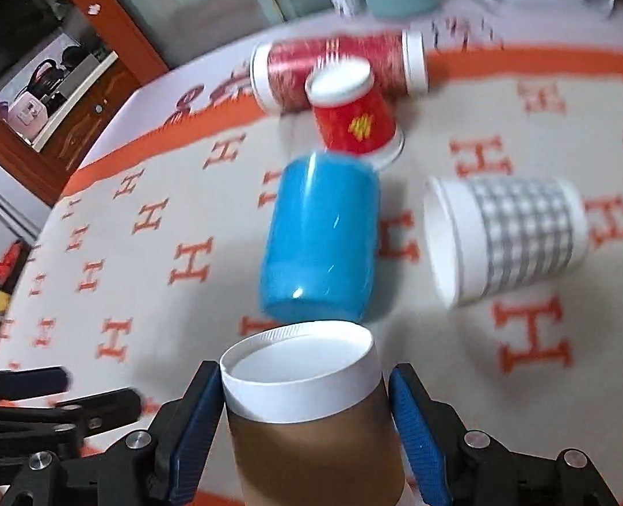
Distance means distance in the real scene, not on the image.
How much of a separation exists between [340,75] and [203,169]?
0.221 meters

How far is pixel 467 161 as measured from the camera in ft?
0.915

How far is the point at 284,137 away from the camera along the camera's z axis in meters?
0.389

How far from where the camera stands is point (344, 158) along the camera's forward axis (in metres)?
0.238

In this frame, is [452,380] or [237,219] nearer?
[452,380]

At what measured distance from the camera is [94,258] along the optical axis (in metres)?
0.421

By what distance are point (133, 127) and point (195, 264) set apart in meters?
0.488

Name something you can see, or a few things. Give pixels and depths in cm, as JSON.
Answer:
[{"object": "brown paper cup", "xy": [320, 442], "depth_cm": 9.5}]

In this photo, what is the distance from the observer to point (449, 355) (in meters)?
0.203

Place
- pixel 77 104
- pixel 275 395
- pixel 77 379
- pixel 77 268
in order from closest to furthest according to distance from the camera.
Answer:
pixel 275 395, pixel 77 379, pixel 77 268, pixel 77 104

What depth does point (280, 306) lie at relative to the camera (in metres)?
0.213

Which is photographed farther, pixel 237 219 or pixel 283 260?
pixel 237 219

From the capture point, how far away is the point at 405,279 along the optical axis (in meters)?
0.243

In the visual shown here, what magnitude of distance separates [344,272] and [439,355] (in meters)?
0.080

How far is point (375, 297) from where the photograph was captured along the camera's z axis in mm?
244

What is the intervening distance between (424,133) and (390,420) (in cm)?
27.9

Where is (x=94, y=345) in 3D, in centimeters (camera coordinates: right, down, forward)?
(-24.1, 9.8, 32.9)

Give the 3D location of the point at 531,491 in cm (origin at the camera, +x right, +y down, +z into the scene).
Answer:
(5.3, 5.5, 5.7)
